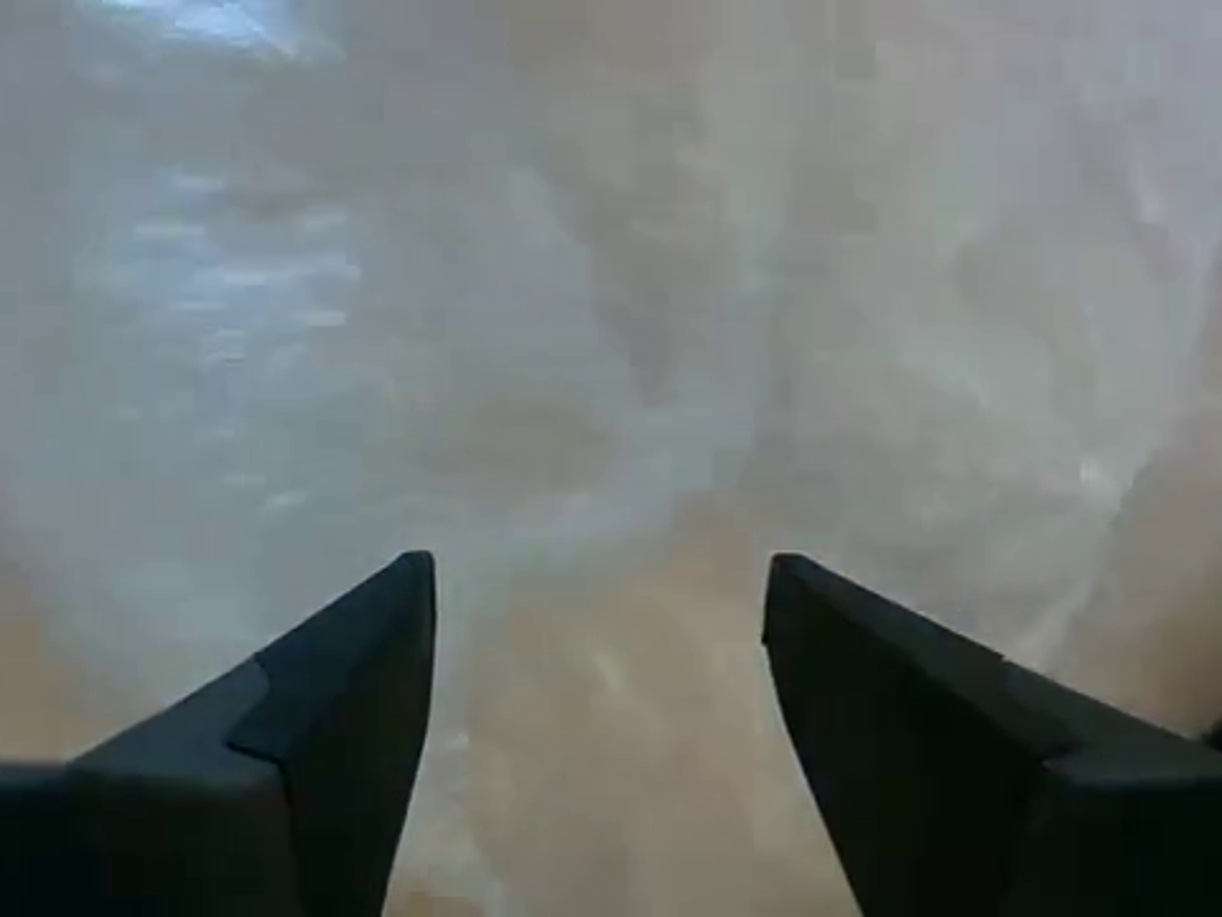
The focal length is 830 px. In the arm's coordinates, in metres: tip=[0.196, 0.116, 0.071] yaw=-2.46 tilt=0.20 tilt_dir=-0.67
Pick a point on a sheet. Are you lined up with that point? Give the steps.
Sheet: at (576, 304)
Where the gripper would land: (614, 492)
Offset right in the picture ≈ -0.008 m
Offset up in the picture ≈ 0.040 m
Picture right, in the arm's axes = (cos(yaw), sin(yaw)) = (cos(-2.46), sin(-2.46)) = (-0.777, -0.630)
Picture up, in the arm's axes = (-sin(yaw), cos(yaw)) = (0.630, -0.777)
Move = offset right * picture right + offset up * picture up = -0.008 * (-0.777, -0.630) + 0.040 * (0.630, -0.777) = (0.031, -0.026) m
New position = tip + move = (0.196, 0.116) + (0.031, -0.026) = (0.227, 0.090) m
Length of the move = sqrt(0.031^2 + (-0.026)^2) = 0.040 m
Lined up (within 0.02 m)? 0.040 >= 0.02, so no
